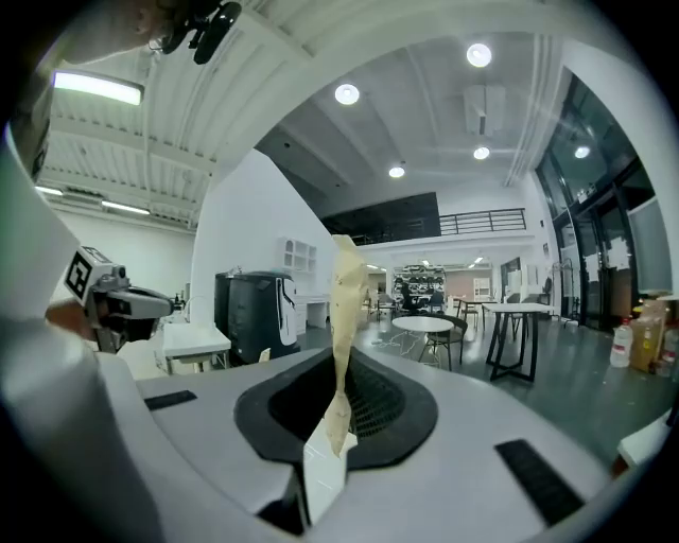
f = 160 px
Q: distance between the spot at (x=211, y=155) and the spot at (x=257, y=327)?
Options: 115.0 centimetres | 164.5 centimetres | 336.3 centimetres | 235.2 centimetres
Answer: 235.2 centimetres
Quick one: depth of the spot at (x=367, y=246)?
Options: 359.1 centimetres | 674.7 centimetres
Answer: 674.7 centimetres
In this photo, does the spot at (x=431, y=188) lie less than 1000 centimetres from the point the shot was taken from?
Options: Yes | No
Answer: Yes
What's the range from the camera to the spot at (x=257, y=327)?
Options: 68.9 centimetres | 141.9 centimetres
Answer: 141.9 centimetres
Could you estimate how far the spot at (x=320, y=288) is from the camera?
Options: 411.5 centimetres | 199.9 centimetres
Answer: 411.5 centimetres
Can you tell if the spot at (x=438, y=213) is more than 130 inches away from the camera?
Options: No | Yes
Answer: Yes
